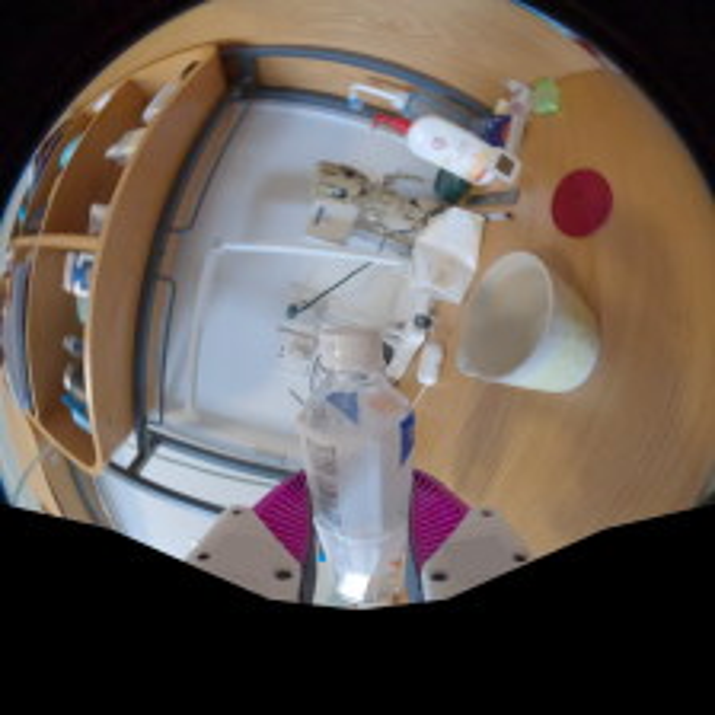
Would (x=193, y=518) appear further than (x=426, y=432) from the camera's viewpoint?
Yes

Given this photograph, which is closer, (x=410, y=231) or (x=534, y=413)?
(x=534, y=413)

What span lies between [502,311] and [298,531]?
0.676ft

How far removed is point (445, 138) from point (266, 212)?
37.0 centimetres

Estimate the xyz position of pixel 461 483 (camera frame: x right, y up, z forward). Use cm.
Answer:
(11.3, -14.2, 27.2)

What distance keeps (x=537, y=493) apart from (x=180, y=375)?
2.183 ft

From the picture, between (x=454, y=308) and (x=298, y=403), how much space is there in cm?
38.8

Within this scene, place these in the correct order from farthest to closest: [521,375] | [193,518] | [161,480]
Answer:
[193,518] → [161,480] → [521,375]

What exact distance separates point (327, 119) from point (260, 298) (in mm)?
438

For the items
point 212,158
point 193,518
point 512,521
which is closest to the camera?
point 512,521

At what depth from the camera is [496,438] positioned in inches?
9.55

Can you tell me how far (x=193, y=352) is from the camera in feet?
1.44

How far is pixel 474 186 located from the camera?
0.38 m

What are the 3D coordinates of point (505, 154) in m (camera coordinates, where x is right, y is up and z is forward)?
(0.189, 0.259, 0.246)

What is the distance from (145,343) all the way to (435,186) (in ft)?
2.03

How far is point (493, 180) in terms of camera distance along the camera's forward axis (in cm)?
32.0

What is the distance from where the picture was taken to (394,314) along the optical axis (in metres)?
0.56

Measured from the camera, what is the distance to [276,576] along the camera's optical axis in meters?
0.06

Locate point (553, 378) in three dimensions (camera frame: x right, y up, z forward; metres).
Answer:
(0.125, -0.014, 0.147)

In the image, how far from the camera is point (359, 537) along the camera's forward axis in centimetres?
10.9

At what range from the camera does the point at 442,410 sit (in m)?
0.35

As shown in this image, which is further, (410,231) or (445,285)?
(410,231)

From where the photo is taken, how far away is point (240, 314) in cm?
53.0
